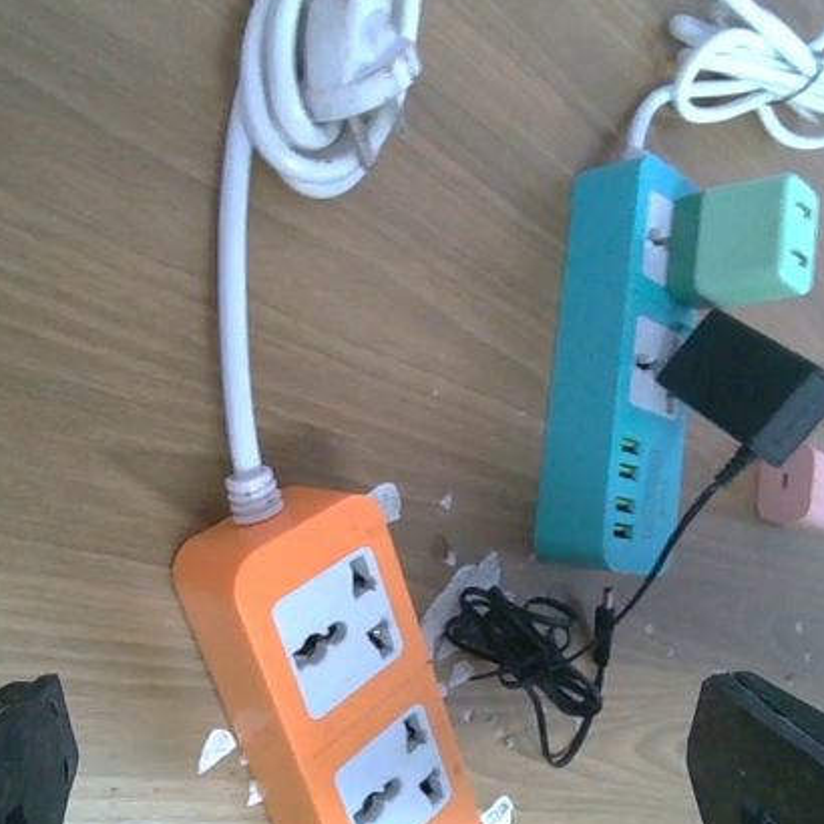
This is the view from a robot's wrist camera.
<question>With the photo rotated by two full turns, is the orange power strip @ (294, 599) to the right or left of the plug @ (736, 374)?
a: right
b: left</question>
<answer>b</answer>
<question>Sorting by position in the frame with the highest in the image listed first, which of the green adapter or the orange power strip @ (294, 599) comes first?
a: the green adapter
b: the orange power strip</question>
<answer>a</answer>
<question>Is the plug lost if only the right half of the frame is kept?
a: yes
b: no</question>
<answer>b</answer>
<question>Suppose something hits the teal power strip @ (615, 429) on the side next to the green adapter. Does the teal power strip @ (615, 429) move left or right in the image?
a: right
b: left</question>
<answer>b</answer>
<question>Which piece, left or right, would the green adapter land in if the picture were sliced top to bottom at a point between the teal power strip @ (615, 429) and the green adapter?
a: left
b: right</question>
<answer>b</answer>
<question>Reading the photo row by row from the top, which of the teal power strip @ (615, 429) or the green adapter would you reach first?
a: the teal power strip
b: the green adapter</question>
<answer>b</answer>
